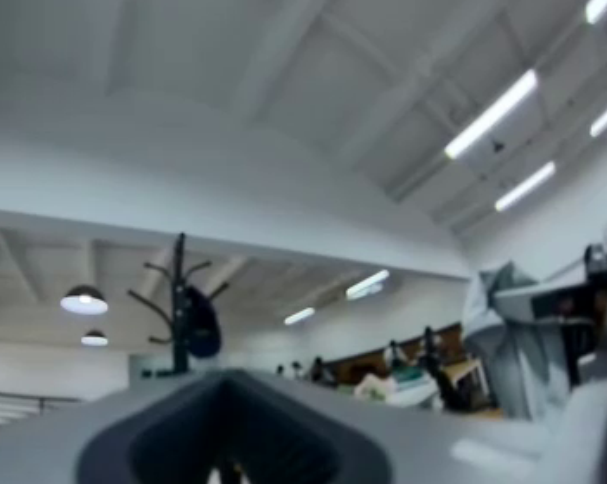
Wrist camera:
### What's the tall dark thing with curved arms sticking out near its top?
It's a coat rack with a dark item hanging on it.

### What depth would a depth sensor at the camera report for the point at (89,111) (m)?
It's 1.64 m away.

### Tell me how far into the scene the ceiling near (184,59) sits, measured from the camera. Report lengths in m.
About 2.06 m from the camera.

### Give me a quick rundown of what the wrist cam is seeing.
The view is tilted up in a large indoor space with a pale ceiling and bright lights. A dark coat rack stands left of center, with cluttered items and a draped grey fabric-like thing on the right. The lower part is blurry, with a dark shape at the bottom edge that is probably the gripper.

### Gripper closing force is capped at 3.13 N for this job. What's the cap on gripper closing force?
The gripper closing force is capped at 3.13 N.

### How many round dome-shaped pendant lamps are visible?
Two

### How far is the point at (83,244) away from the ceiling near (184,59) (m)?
It's about 3.64 m.

